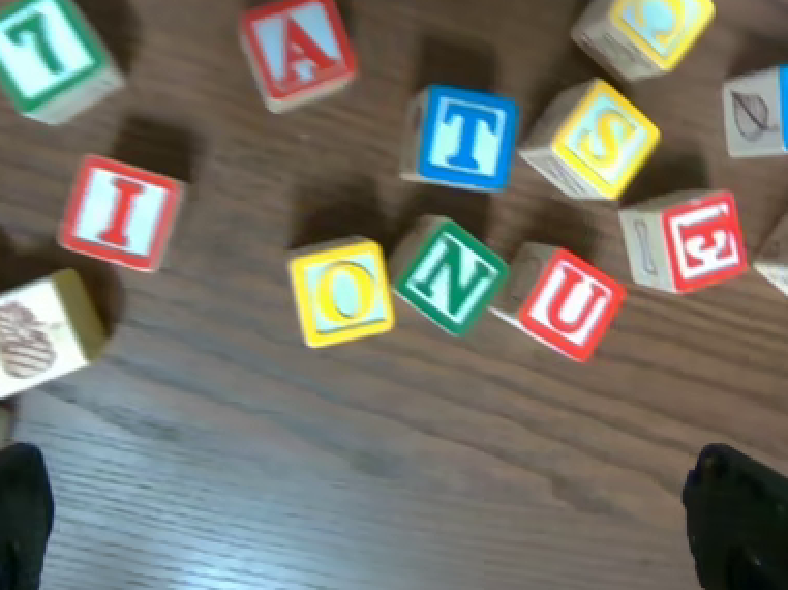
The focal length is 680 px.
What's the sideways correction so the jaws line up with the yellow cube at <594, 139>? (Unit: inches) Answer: right 3.1 inches
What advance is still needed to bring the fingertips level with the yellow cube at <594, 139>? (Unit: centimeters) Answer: 14.9 centimeters
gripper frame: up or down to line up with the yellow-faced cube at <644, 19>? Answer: up
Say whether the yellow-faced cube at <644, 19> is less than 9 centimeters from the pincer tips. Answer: nope
